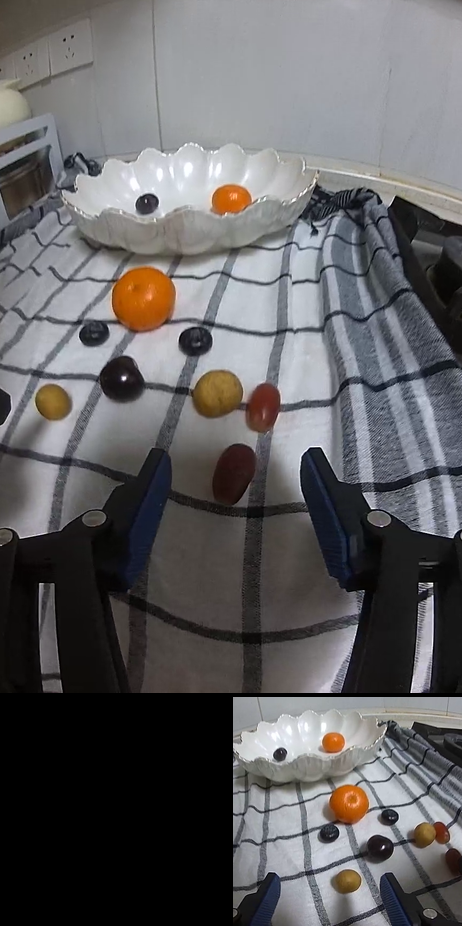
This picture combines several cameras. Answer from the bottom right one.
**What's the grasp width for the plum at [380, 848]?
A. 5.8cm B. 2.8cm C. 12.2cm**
B.

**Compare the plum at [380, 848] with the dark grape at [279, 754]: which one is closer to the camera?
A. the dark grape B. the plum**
B.

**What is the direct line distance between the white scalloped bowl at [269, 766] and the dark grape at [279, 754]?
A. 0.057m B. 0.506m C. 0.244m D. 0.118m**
D.

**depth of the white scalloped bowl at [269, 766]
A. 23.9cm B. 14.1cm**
A.

